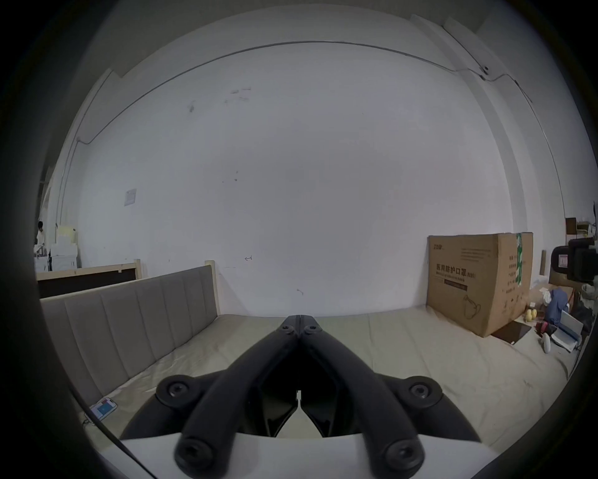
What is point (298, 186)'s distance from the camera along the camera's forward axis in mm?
1087

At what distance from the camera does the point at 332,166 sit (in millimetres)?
1074

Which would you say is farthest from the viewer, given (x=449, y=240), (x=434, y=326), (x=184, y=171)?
(x=184, y=171)

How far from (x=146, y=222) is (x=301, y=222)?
4.442ft

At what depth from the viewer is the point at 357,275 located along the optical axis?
1059 mm

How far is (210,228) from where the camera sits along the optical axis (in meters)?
1.125

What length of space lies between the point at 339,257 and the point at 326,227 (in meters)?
0.201

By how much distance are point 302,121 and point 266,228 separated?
0.807 m

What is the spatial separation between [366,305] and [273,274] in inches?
25.28

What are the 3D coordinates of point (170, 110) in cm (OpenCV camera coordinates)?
(-135.4, -136.1, 118.1)

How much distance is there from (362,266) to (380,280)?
0.528 feet

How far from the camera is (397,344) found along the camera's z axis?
0.618 meters

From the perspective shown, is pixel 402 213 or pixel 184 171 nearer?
pixel 402 213

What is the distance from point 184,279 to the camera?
0.775 metres

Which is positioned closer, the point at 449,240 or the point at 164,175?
the point at 449,240

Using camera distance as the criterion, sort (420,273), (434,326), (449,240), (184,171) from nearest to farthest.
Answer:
(434,326) → (449,240) → (420,273) → (184,171)

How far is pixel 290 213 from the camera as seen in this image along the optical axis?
1.089m

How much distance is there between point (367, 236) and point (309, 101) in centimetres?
109.5

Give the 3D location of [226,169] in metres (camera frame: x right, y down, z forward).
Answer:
(-0.513, -0.499, 1.122)

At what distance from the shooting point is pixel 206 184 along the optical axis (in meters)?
1.131

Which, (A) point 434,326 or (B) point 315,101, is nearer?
(A) point 434,326

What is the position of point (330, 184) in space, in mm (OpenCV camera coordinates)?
(195, -350, 1074)

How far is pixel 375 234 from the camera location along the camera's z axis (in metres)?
1.054
